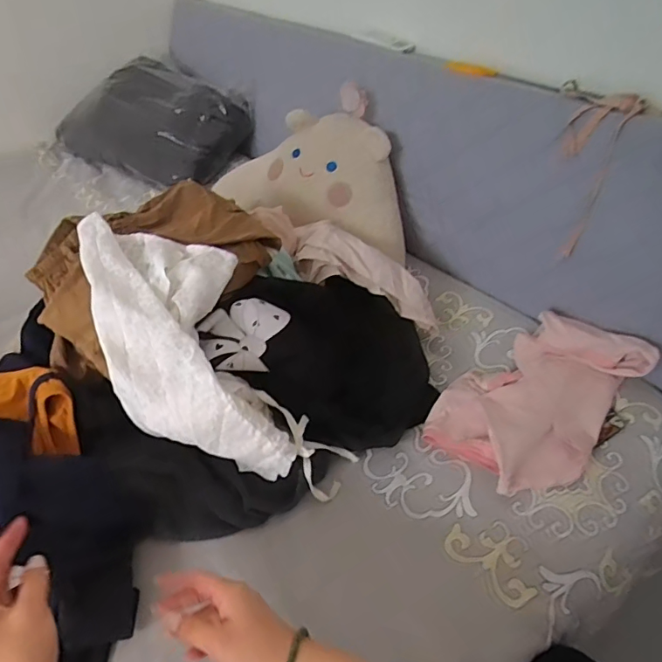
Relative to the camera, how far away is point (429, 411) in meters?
0.687

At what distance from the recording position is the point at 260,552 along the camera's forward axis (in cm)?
57.5

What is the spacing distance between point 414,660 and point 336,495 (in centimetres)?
19.2

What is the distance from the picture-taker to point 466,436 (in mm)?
672

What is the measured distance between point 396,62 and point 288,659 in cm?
98.0

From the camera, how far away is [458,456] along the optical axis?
649 mm

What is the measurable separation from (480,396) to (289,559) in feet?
1.085

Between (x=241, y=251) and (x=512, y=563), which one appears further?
(x=241, y=251)

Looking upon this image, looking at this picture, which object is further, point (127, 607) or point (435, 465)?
point (435, 465)

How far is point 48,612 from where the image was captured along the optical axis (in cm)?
37.2

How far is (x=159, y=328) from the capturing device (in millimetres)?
532

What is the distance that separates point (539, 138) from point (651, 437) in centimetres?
47.0

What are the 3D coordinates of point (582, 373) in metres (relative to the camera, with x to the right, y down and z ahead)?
(0.366, 0.062, 0.711)

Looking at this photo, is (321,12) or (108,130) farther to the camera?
(321,12)

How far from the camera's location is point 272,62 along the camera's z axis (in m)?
1.094

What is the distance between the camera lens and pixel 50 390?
1.853ft

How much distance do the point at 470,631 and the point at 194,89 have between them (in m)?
1.179

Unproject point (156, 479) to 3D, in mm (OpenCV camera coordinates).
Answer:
(-206, 175, 577)

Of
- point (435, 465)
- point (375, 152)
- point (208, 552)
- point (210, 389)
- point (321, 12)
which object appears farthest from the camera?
point (321, 12)

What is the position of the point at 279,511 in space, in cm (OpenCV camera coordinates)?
(-6.2, 21.9, 59.4)

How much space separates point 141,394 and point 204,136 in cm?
79.6

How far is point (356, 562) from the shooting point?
55.2 centimetres

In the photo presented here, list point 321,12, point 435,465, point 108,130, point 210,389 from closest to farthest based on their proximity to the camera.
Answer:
1. point 210,389
2. point 435,465
3. point 108,130
4. point 321,12
